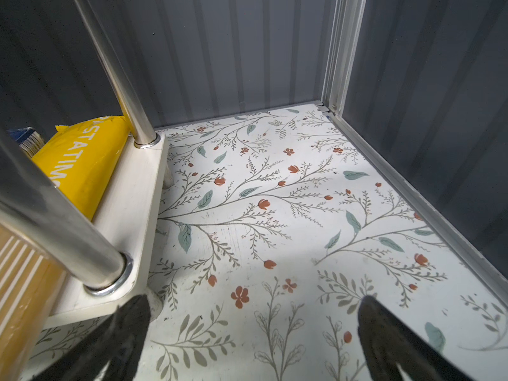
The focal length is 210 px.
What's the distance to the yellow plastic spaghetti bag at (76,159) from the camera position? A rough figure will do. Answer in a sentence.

The depth is 0.19 m.

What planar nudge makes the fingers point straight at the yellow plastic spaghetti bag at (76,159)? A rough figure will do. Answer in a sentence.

Shift it 0.16 m left and 0.02 m up.

